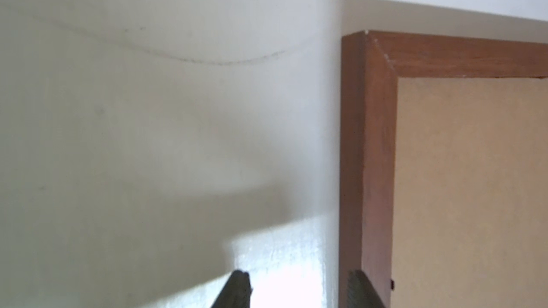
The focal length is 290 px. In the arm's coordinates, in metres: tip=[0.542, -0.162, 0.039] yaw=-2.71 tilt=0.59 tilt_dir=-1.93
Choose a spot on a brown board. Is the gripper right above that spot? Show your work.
Brown board: pixel (515, 154)
Going straight down, the gripper lands at: (278, 264)
Offset right in the image ≈ 0.139 m
Offset up in the image ≈ 0.030 m
Image right, in the arm's axes = (cos(yaw), sin(yaw)) = (cos(-2.71), sin(-2.71)) = (-0.908, -0.418)
Image up, in the arm's axes = (-sin(yaw), cos(yaw)) = (0.418, -0.908)
Move = offset right · image right + offset up · image up = 0.139 · (-0.908, -0.418) + 0.030 · (0.418, -0.908) = (-0.114, -0.085) m
Goal = tip + move = (0.542, -0.162) + (-0.114, -0.085) = (0.428, -0.247) m
Distance to move = √((-0.114)² + (-0.085)²) = 0.142 m
Lined up (within 0.02 m)? 0.142 ≥ 0.02, so no
